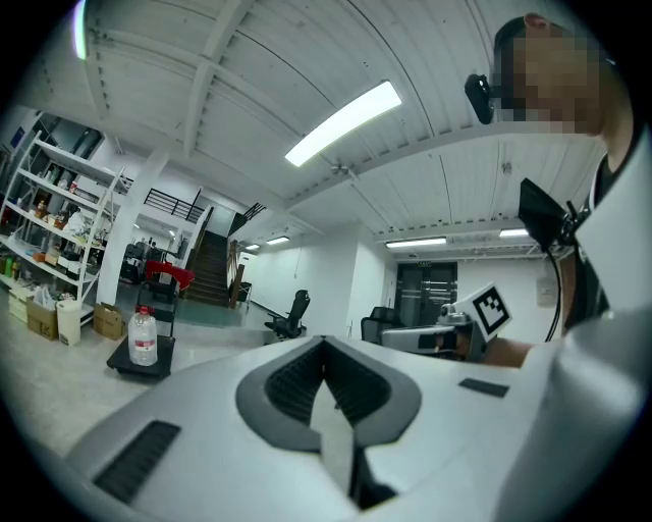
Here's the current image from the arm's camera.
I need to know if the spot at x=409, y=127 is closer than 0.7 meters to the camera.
Nope.
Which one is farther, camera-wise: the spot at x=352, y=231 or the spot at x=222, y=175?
That's the spot at x=352, y=231.
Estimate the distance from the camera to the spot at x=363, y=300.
3.17 meters, roughly.
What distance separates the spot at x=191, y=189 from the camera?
The spot at x=191, y=189 sits about 6.02 meters away.
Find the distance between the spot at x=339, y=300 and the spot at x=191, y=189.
Roughly 8.93 meters in a straight line.
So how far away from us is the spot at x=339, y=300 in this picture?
2.99 meters or so.
